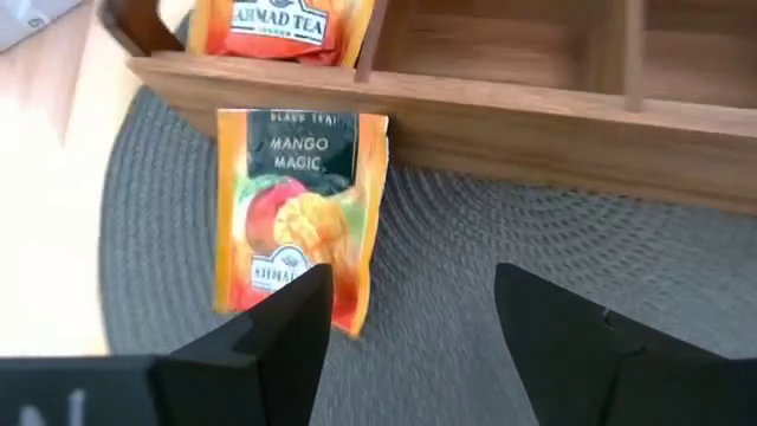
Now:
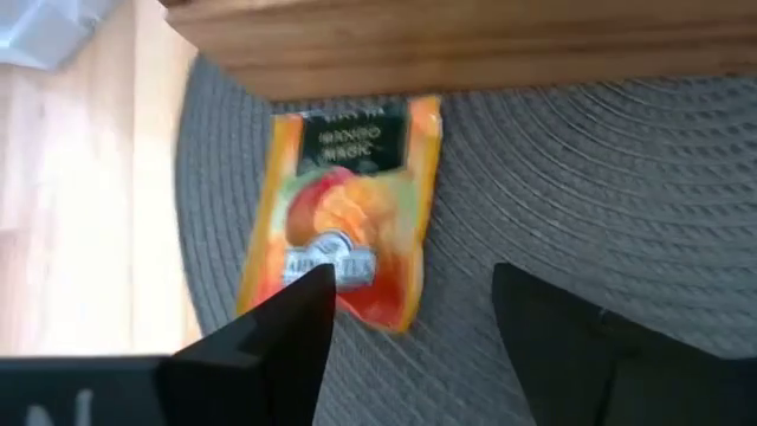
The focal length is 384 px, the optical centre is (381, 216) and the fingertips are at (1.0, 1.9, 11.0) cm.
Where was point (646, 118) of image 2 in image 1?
[495, 206]
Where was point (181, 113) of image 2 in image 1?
[120, 129]
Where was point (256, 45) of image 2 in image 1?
[205, 98]
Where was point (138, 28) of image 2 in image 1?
[89, 39]
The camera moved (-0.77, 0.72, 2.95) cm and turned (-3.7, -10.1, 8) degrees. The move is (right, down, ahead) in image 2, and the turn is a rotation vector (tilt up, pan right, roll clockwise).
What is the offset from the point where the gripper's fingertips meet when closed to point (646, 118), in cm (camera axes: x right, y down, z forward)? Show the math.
Match in image 1: (495, 206)
Lens distortion: small
Corrected for the turn = (495, 206) rotated by (3.7, 10.1, -8) degrees = (570, 157)
Parallax in x = 570 - 646 = -76 px
Pixels from centre = 570 - 381 = 189 px
Depth = (focal length × move right - pixels from centre × move ahead) / parallax = (384 × (-0.77) - 189 × 2.95) / (-76) = (-295.68 - 557.55) / (-76) = -853.23 / (-76) = 11.2 cm
Right of the camera = (x - centre x) × depth / focal length = (646 - 381) × 11.2 / 384 = 7.7 cm
Down from the camera = (y - centre y) × depth / focal length = (118 - 216) × 11.2 / 384 = -2.9 cm
Offset = (right, down, depth) - fingertips = (7.7, -2.9, 11.2) - (1.0, 1.9, 11.0) = (6.7, -4.8, 0.2) cm
Between the fingers? no
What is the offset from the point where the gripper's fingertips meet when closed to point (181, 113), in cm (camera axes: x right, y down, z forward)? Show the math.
Match in image 1: (120, 129)
Lens distortion: small
Corrected for the turn = (120, 129) rotated by (3.7, 10.1, -8) degrees = (196, 142)
Parallax in y = 142 - 113 = 29 px
Pixels from centre = 142 - 216 = -74 px
Depth = (focal length × move down - pixels from centre × move ahead) / parallax = (384 × 0.72 - (-74) × 2.95) / 29 = (276.48 - (-218.3)) / 29 = 494.78 / 29 = 17.1 cm
Right of the camera = (x - centre x) × depth / focal length = (181 - 381) × 17.1 / 384 = -8.9 cm
Down from the camera = (y - centre y) × depth / focal length = (113 - 216) × 17.1 / 384 = -4.6 cm
Offset = (right, down, depth) - fingertips = (-8.9, -4.6, 17.1) - (1.0, 1.9, 11.0) = (-9.9, -6.5, 6.1) cm
Between the fingers? no
